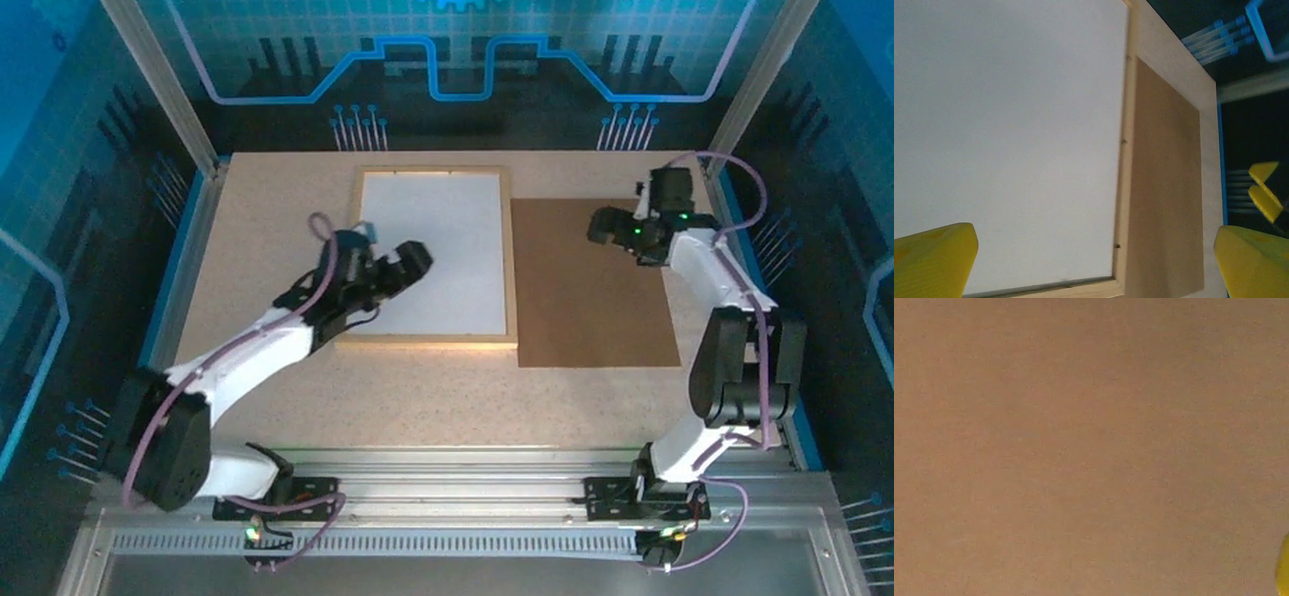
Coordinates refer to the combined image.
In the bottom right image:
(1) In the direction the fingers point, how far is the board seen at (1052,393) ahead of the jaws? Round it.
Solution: 13 centimeters.
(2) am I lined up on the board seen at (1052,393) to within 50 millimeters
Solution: Yes.
